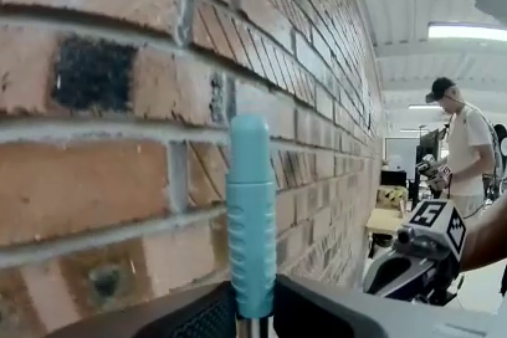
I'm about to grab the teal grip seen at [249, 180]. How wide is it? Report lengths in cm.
2.2 centimetres
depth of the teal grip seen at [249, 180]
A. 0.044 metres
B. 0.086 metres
B
